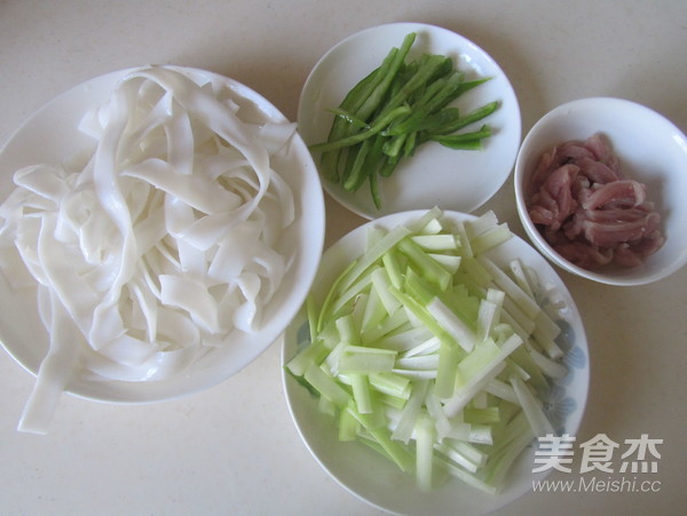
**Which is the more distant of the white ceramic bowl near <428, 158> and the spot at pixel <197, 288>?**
The white ceramic bowl near <428, 158>

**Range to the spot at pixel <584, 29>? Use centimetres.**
46 centimetres

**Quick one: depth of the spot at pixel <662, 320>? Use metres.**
0.41 metres

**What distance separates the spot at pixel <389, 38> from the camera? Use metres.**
0.43 metres

